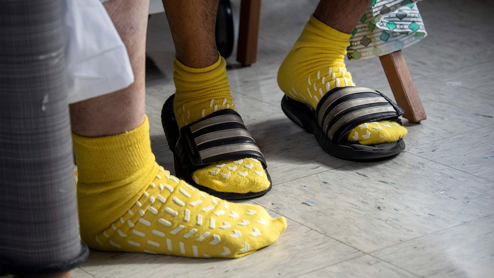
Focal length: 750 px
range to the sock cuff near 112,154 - 86.8 cm.
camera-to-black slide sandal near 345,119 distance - 114.5 cm.
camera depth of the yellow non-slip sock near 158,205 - 90.1 cm.
